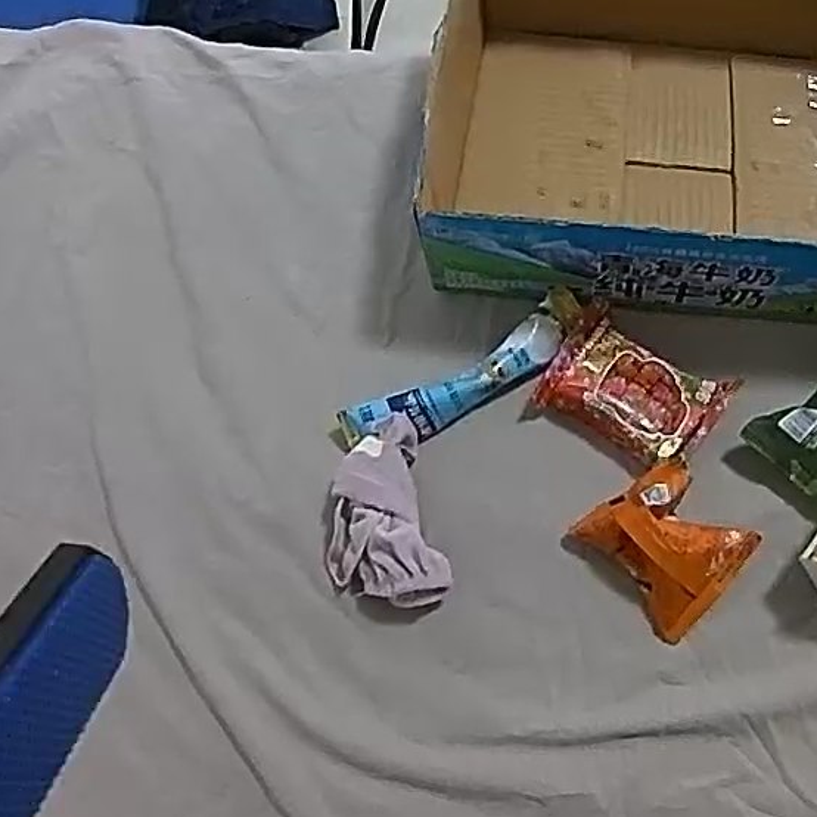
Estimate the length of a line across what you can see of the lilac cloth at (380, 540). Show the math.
Real size ≈ 9.8 cm
Opposite edges: (356, 446), (398, 607)
Size in pixels = √((398 - 356)² + (607 - 446)²) = 166 px
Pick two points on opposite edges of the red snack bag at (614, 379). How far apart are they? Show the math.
Real size ≈ 10.4 cm
Opposite edges: (561, 348), (705, 431)
Size in pixels = √((705 - 561)² + (431 - 348)²) = 166 px
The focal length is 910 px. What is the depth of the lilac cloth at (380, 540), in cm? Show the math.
Distance = focal length · real size / size in pixels = 910 · 9.8 / 166 = 53.7 cm
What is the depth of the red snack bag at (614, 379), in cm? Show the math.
Distance = focal length · real size / size in pixels = 910 · 10.4 / 166 = 57.0 cm
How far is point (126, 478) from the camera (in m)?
0.547
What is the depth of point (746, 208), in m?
0.631
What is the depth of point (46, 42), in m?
0.739
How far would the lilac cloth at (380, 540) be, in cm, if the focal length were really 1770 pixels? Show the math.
Distance = focal length · real size / size in pixels = 1770 · 9.8 / 166 = 104.5 cm
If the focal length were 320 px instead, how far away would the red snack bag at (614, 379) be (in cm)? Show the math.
Distance = focal length · real size / size in pixels = 320 · 10.4 / 166 = 20.0 cm
